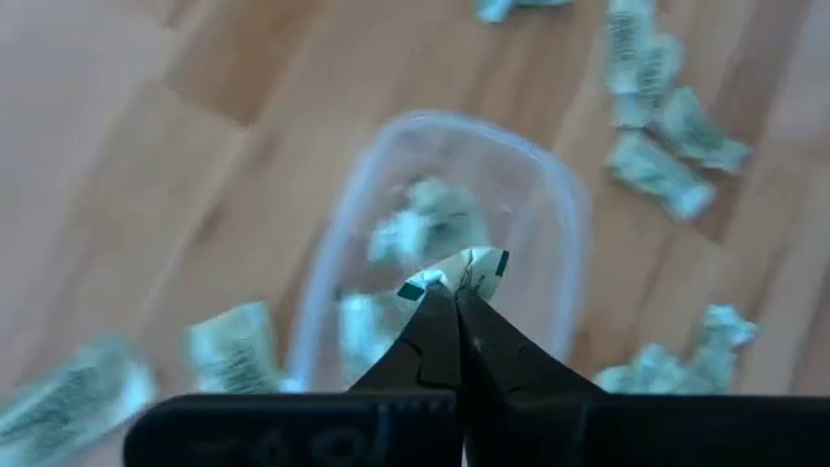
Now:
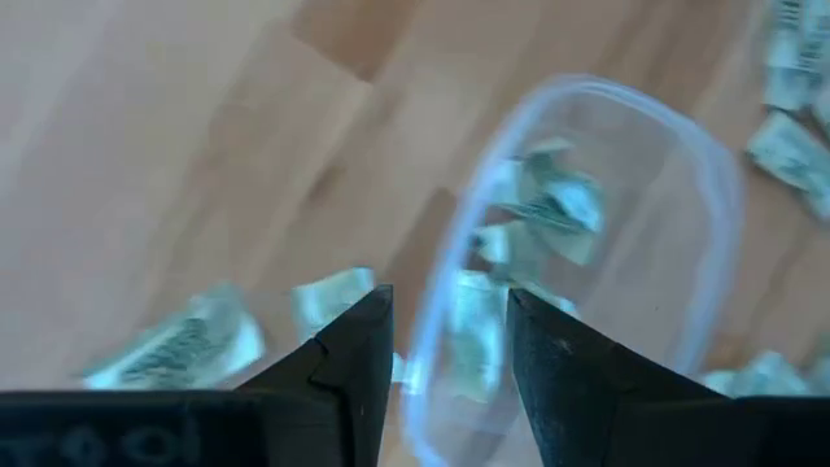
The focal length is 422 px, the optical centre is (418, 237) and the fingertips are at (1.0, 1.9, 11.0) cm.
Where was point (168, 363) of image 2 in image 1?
[56, 417]
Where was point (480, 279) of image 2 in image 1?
[367, 302]
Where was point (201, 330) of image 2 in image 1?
[90, 380]
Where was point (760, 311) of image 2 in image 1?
[641, 308]
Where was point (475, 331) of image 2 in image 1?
[369, 350]
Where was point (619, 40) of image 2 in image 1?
[482, 76]
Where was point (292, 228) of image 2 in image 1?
[180, 271]
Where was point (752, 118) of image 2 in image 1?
[607, 137]
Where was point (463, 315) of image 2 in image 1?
[358, 337]
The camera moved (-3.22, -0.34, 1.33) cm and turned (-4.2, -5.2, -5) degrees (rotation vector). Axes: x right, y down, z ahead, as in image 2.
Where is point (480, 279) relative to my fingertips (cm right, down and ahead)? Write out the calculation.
In image 1: (367, 302)
Lens distortion: small
Corrected for the turn = (367, 302) rotated by (4.2, 5.2, 5) degrees = (402, 267)
Parallax in x = 402 − 480 = -78 px
Pixels from centre = 402 − 418 = -16 px
Depth = (focal length × move right − pixels from centre × move ahead) ÷ parallax = (422 × (-3.22) − (-16) × 1.33) ÷ (-78) = (-1358.84 − (-21.28)) ÷ (-78) = -1337.56 ÷ (-78) = 17.1 cm
Right of the camera = (x − centre x) × depth ÷ focal length = (480 − 418) × 17.1 ÷ 422 = 2.5 cm
Down from the camera = (y − centre y) × depth ÷ focal length = (279 − 237) × 17.1 ÷ 422 = 1.7 cm
Offset = (right, down, depth) − fingertips = (2.5, 1.7, 17.1) − (1.0, 1.9, 11.0) = (1.5, -0.2, 6.1) cm
If I closed now, would that point be between the fingertips? no
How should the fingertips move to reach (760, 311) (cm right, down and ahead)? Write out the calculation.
In image 1: (641, 308)
Lens distortion: small
Corrected for the turn = (641, 308) rotated by (4.2, 5.2, 5) degrees = (683, 301)
Parallax in x = 683 − 760 = -77 px
Pixels from centre = 683 − 418 = 265 px
Depth = (focal length × move right − pixels from centre × move ahead) ÷ parallax = (422 × (-3.22) − 265 × 1.33) ÷ (-77) = (-1358.84 − 352.45) ÷ (-77) = -1711.29 ÷ (-77) = 22.2 cm
Right of the camera ≈ 18.3 cm
Down from the camera ≈ 4.0 cm
Offset = (right, down, depth) − fingertips = (18.3, 4.0, 22.2) − (1.0, 1.9, 11.0) = (17.3, 2.1, 11.2) cm
If I closed now, would that point be between the fingertips? no
